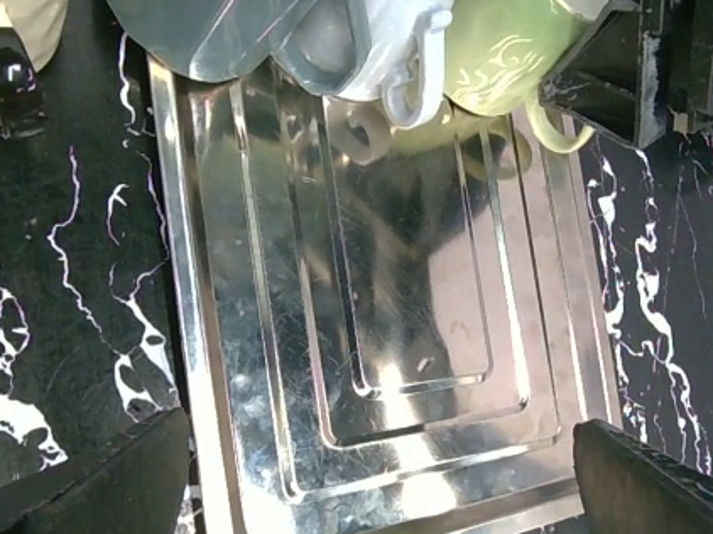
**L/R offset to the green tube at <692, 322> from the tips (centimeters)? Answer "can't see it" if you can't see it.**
can't see it

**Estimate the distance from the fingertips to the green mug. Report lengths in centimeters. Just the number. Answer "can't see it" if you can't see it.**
25.7

